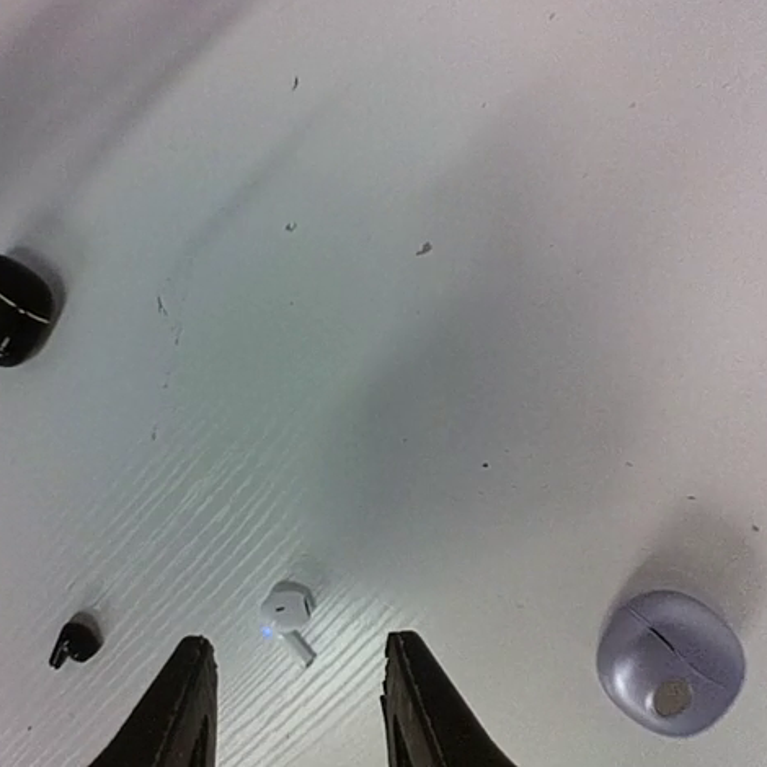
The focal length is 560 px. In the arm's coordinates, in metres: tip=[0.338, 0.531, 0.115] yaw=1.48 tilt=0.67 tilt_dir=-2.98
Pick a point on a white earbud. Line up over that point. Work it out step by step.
White earbud: at (288, 607)
Where the gripper would land: (359, 569)
Error right in the image ≈ -0.028 m
Error up in the image ≈ -0.016 m
Image right, in the arm's axes = (cos(yaw), sin(yaw)) = (cos(1.48), sin(1.48)) = (0.091, 0.996)
Image up, in the arm's axes = (-sin(yaw), cos(yaw)) = (-0.996, 0.091)
Move = error right * image right + error up * image up = -0.028 * (0.091, 0.996) + (-0.016) * (-0.996, 0.091) = (0.013, -0.029) m
Target = tip + move = (0.338, 0.531) + (0.013, -0.029) = (0.351, 0.502) m
Length of the move = sqrt(0.013^2 + (-0.029)^2) = 0.032 m
Lined up before moving (within 0.02 m)? 0.032 >= 0.02, so no
